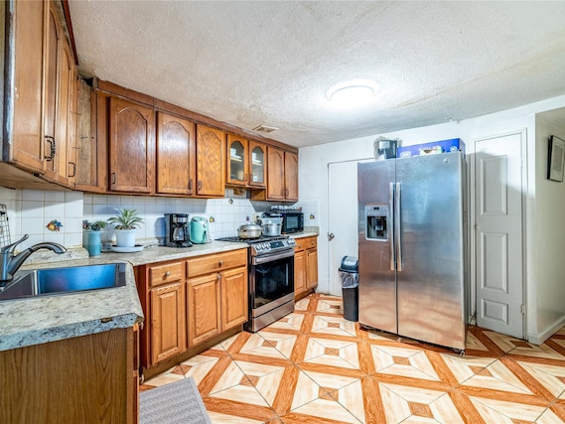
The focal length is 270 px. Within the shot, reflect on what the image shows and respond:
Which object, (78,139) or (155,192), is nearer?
(78,139)

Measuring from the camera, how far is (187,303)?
2.09 meters

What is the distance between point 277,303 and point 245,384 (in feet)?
3.65

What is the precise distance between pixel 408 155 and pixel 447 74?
0.79 meters

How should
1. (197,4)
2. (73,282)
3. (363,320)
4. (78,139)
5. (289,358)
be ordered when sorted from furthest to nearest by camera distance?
(363,320) → (289,358) → (78,139) → (73,282) → (197,4)

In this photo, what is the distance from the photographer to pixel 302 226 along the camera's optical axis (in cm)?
397

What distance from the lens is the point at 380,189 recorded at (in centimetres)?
262

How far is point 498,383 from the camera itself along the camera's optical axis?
6.30 ft

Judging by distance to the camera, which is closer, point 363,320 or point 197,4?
point 197,4

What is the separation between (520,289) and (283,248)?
2.20m

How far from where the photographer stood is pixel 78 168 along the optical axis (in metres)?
1.84

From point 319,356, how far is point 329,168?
2434 mm

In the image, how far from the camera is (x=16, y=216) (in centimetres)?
166

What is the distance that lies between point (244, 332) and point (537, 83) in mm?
3164

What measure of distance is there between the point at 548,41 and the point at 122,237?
300 centimetres

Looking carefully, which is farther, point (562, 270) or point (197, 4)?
point (562, 270)

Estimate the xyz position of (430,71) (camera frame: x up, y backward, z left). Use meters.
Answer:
(0.95, -1.90, -0.99)

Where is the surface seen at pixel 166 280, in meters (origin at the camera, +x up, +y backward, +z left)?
(-0.49, -1.94, 0.84)

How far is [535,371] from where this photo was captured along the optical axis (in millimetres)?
2068

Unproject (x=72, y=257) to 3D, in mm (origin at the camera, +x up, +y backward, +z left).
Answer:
(-310, -1798, 1426)

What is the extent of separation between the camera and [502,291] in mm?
2690

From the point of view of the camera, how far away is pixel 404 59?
5.70 feet

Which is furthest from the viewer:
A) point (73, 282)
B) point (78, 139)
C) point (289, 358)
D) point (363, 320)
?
point (363, 320)
